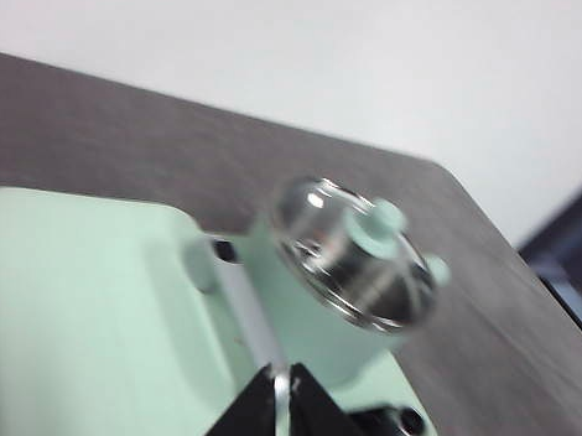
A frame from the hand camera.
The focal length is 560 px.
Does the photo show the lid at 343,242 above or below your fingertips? above
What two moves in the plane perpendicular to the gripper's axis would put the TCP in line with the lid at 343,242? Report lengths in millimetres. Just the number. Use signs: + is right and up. 45, -75
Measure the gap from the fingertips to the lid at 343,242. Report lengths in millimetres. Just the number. 311
